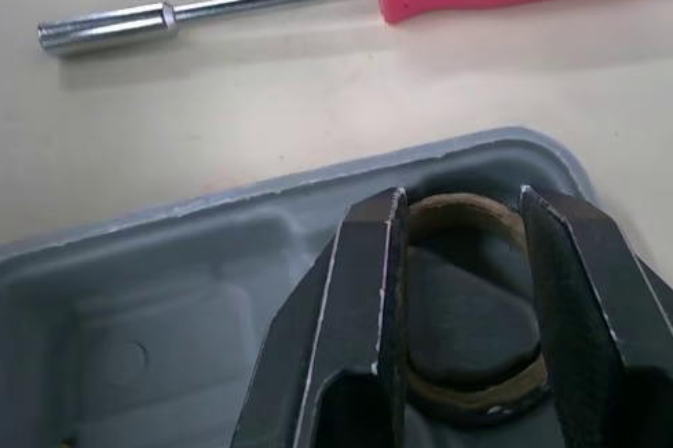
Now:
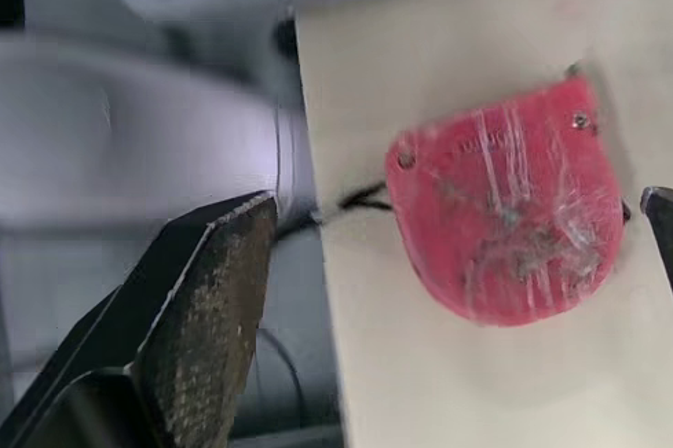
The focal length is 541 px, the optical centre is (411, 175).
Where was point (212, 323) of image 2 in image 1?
on the gripper
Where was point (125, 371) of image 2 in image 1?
on the gripper
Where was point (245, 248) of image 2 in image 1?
on the gripper
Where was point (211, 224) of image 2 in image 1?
on the gripper
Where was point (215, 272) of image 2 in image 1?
on the gripper
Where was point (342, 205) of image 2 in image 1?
out of view
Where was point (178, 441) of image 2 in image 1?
on the gripper
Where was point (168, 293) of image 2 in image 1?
on the gripper
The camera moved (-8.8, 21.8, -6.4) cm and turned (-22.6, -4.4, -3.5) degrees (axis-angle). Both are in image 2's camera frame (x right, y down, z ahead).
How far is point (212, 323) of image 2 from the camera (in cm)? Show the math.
In image 1: it moves with the camera, so can't triangulate
Estimated depth ≈ 7.0 cm
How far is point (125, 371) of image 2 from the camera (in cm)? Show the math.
In image 1: it moves with the camera, so can't triangulate
Estimated depth ≈ 5.5 cm
